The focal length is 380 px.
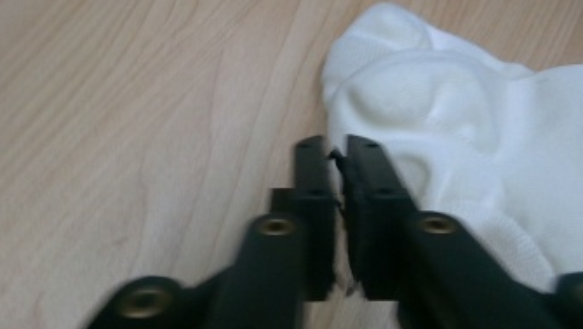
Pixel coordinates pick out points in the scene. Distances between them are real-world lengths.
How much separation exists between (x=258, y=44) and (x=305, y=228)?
10.7 cm

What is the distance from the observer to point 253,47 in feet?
0.525

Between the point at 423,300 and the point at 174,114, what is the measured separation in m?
0.116

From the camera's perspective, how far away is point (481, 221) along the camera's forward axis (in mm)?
98

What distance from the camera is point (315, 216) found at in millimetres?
82

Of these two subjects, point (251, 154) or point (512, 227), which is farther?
point (251, 154)

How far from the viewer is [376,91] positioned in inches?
4.11

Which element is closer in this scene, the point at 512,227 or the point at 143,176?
the point at 512,227

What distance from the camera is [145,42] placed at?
16.2cm

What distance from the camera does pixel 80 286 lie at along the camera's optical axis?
0.122 meters

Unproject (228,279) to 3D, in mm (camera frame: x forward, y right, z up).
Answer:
(63, -10, -19)

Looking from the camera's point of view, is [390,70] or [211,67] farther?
[211,67]

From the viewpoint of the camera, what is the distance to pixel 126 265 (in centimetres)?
12.5

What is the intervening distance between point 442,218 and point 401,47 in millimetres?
68

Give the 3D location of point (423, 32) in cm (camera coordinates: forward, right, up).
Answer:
(12.6, 4.5, 4.4)

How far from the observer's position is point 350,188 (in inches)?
3.46

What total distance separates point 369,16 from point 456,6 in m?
0.060
